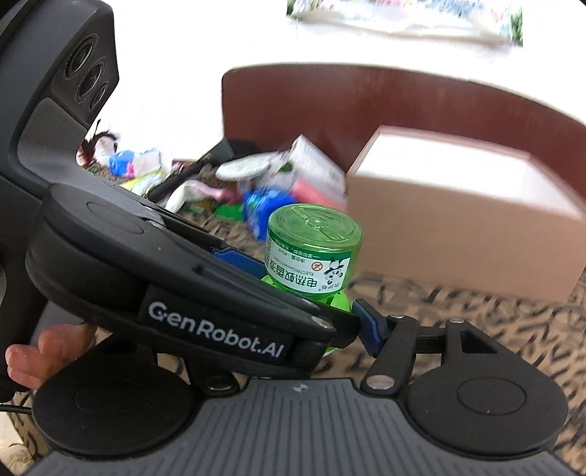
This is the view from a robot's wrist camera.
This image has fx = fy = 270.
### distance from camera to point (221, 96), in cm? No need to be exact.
approx. 55 centimetres

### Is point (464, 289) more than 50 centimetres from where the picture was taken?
no

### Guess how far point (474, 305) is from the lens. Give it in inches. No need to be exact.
approx. 10 inches

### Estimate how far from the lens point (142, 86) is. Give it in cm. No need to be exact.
approx. 60 centimetres

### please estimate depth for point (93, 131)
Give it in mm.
approx. 728 millimetres

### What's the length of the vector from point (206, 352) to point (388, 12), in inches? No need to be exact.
approx. 22 inches

